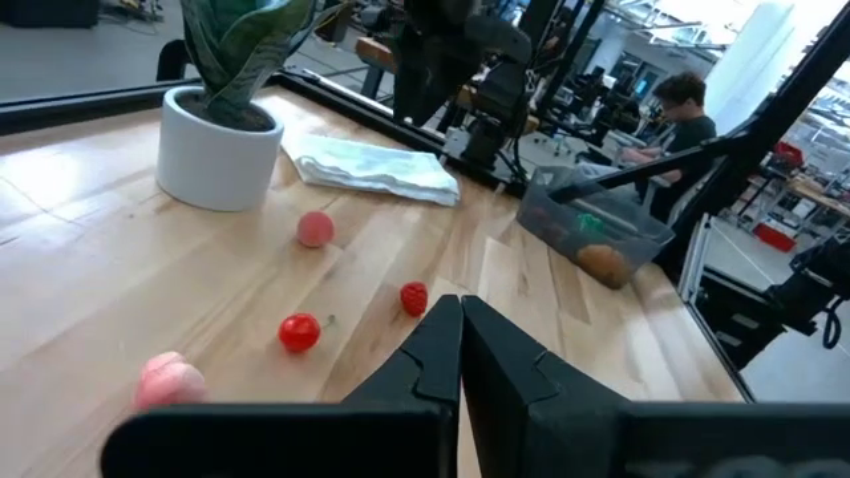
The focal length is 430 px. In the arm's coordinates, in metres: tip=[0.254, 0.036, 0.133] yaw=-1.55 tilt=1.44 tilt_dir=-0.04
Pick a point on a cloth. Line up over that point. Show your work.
Cloth: pixel (340, 163)
Spot straight below the gripper: below the picture
Offset right in the picture ≈ -0.072 m
Offset up in the picture ≈ 0.415 m
Picture right, in the arm's axes = (cos(yaw), sin(yaw)) = (cos(-1.55), sin(-1.55)) = (0.021, -1.000)
Picture up, in the arm's axes = (-sin(yaw), cos(yaw)) = (1.000, 0.021)
Move = offset right × picture right + offset up × picture up = -0.072 × (0.021, -1.000) + 0.415 × (1.000, 0.021) = (0.413, 0.081) m
New position = tip + move = (0.254, 0.036) + (0.413, 0.081) = (0.667, 0.117) m
Distance to move = √(0.413² + 0.081²) = 0.421 m
Lined up before moving (within 0.02 m)? 0.421 ≥ 0.02, so no
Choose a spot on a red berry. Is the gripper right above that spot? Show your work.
Red berry: pixel (299, 331)
Spot straight below the gripper: below the picture
Offset right in the picture ≈ -0.043 m
Offset up in the picture ≈ 0.123 m
Picture right, in the arm's axes = (cos(yaw), sin(yaw)) = (cos(-1.55), sin(-1.55)) = (0.021, -1.000)
Picture up, in the arm's axes = (-sin(yaw), cos(yaw)) = (1.000, 0.021)
Move = offset right × picture right + offset up × picture up = -0.043 × (0.021, -1.000) + 0.123 × (1.000, 0.021) = (0.122, 0.046) m
New position = tip + move = (0.254, 0.036) + (0.122, 0.046) = (0.376, 0.082) m
Distance to move = √(0.122² + 0.046²) = 0.130 m
Lined up (within 0.02 m)? 0.130 ≥ 0.02, so no
